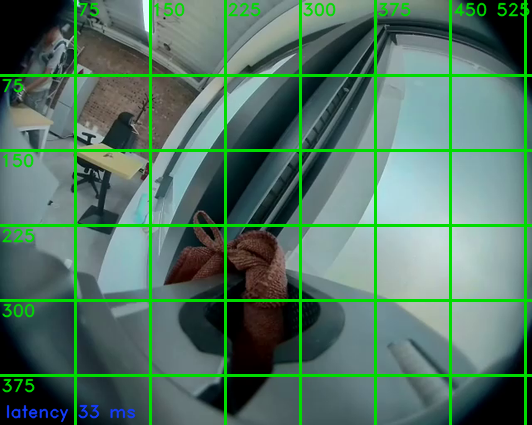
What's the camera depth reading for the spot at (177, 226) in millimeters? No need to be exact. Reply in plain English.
Around 136 millimeters.
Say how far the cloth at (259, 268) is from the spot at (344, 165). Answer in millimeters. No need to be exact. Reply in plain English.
About 156 millimeters apart.
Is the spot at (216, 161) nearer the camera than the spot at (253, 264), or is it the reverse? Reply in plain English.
the spot at (253, 264)
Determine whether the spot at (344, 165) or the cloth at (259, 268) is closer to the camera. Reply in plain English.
Should be the cloth at (259, 268).
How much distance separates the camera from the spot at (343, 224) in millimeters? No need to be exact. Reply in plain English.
About 130 millimeters from the camera.
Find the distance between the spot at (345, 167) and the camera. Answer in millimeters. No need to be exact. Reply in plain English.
Its depth is about 144 millimeters.
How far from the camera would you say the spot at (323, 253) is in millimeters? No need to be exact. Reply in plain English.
134 millimeters.
